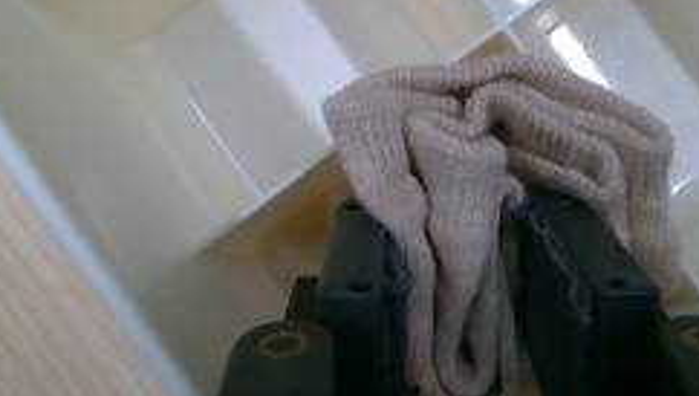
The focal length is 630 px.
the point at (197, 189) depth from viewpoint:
15.3 cm
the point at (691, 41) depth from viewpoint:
14.5 cm
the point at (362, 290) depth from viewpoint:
7.4 cm
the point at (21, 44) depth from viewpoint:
10.3 cm
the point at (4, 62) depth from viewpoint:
9.1 cm
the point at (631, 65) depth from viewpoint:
14.6 cm
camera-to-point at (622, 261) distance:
7.3 cm
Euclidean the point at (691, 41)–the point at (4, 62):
14.3 cm
